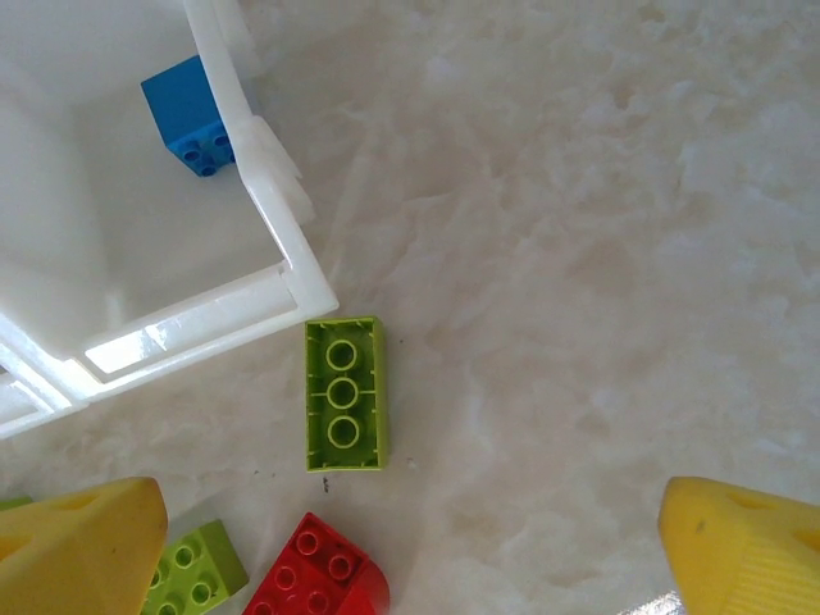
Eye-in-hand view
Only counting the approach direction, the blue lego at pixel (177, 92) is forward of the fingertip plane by 19 cm.
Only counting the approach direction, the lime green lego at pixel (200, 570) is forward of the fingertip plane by 7 cm.
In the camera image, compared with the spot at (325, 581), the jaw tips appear higher.
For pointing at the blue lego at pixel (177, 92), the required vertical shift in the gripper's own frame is up.
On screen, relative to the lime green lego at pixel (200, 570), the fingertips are higher.
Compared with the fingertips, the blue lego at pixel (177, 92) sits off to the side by 11 cm left.
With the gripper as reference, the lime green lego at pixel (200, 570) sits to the left.
